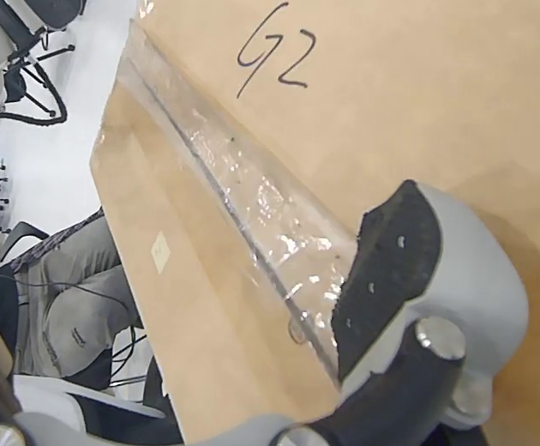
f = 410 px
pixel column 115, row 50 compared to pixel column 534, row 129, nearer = pixel column 534, row 129
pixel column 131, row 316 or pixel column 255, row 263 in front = pixel column 255, row 263
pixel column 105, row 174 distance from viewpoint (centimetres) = 32
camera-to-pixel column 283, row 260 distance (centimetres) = 16
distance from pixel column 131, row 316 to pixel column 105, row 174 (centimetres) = 65
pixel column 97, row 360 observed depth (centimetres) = 99
